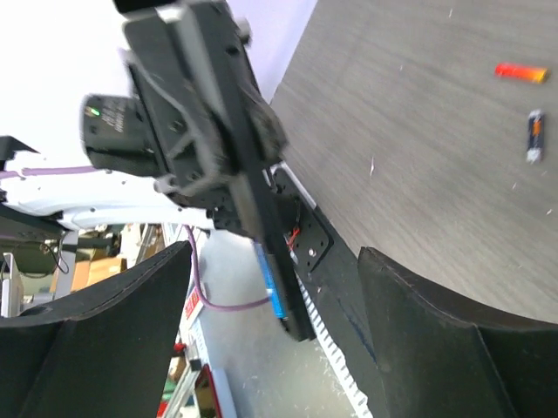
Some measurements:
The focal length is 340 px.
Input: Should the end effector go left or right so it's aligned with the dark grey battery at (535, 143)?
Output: Right
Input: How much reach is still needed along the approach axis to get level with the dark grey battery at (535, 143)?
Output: 5 in
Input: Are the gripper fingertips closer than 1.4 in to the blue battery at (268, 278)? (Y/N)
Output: Y
